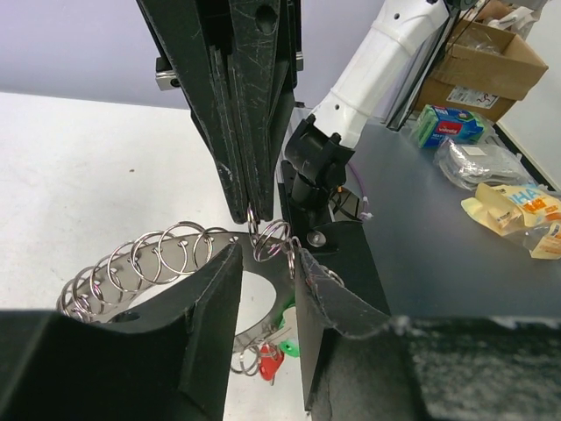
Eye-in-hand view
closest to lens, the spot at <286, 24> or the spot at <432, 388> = spot at <432, 388>
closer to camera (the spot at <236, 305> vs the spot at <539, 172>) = spot at <236, 305>
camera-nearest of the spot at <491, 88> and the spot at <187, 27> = spot at <187, 27>
